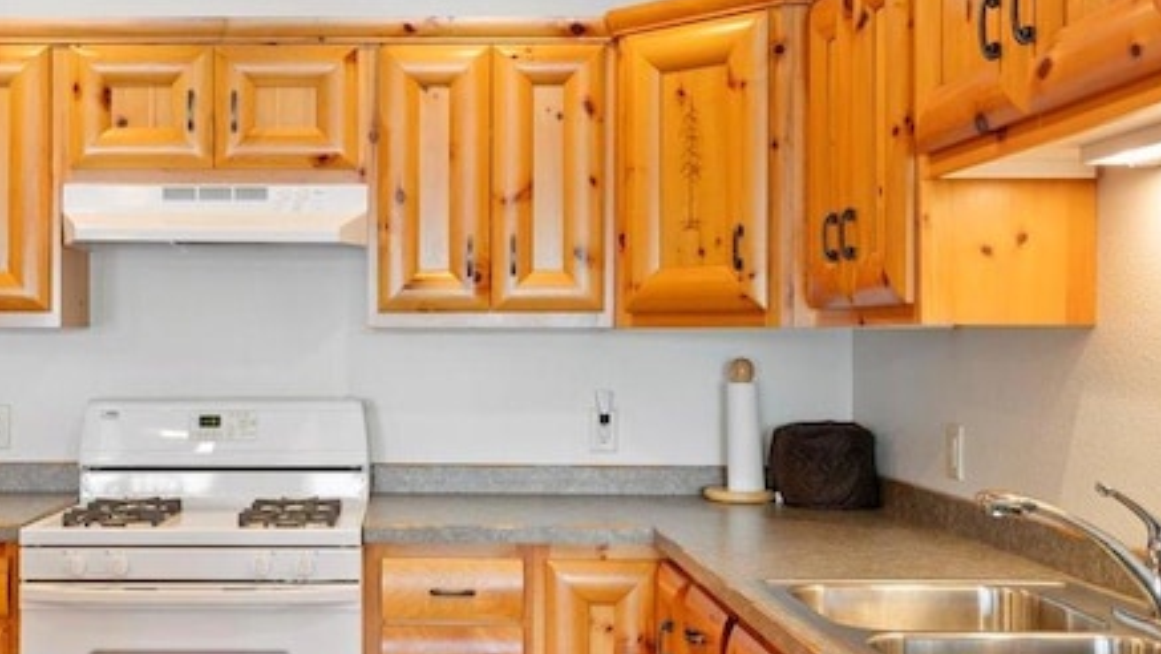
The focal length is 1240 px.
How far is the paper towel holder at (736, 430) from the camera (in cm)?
322.2
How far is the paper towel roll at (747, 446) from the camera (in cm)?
319.5
